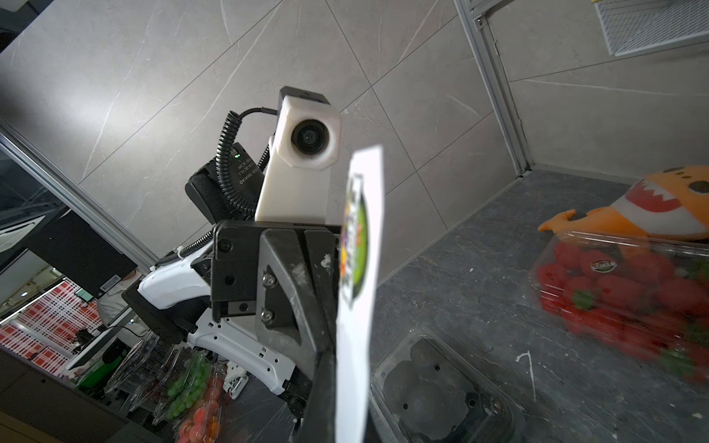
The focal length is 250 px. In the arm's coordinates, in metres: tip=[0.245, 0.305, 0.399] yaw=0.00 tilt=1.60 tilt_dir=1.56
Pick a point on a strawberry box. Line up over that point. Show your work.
Strawberry box: at (624, 289)
Where the gripper would land: below the picture
Error right in the picture ≈ 0.243 m
Error up in the picture ≈ 0.201 m
Picture right, in the arm's axes = (cos(yaw), sin(yaw)) = (cos(0.00), sin(0.00)) = (1.000, 0.000)
Picture up, in the arm's axes = (-sin(yaw), cos(yaw)) = (0.000, 1.000)
Move = error right × picture right + error up × picture up = 0.243 × (1.000, 0.000) + 0.201 × (0.000, 1.000) = (0.243, 0.201) m
Target = tip + move = (0.245, 0.305) + (0.243, 0.201) = (0.488, 0.506) m
Length of the move = √(0.243² + 0.201²) = 0.315 m
Lined up before the move (within 0.02 m)? 0.315 ≥ 0.02, so no
